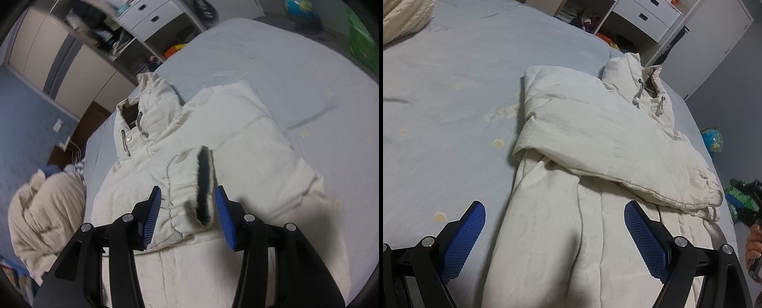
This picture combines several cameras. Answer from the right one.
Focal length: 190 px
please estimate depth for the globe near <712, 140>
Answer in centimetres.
131.6 cm or so.
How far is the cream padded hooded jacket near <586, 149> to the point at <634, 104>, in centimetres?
roughly 28.9 cm
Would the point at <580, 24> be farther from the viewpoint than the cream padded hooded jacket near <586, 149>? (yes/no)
Yes
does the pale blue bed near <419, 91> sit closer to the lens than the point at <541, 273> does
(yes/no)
No
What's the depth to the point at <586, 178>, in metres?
Maybe 0.212 m.
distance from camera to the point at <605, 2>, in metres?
About 1.207 m.
